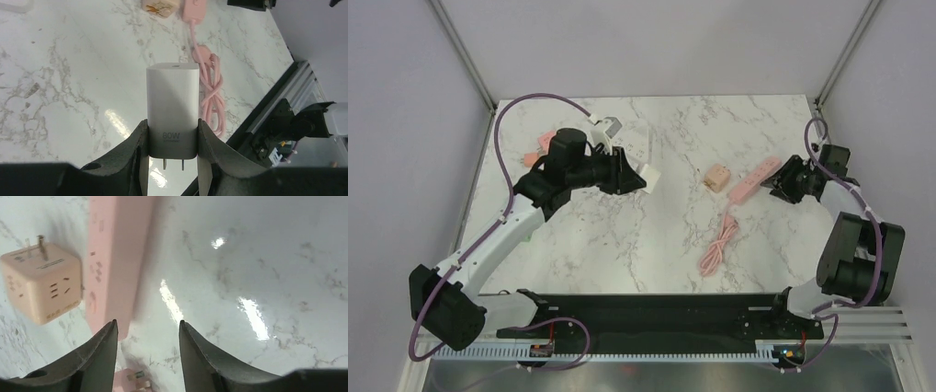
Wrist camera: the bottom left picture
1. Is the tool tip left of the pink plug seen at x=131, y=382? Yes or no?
no
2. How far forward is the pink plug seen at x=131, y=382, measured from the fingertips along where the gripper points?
Estimated 1.1 cm.
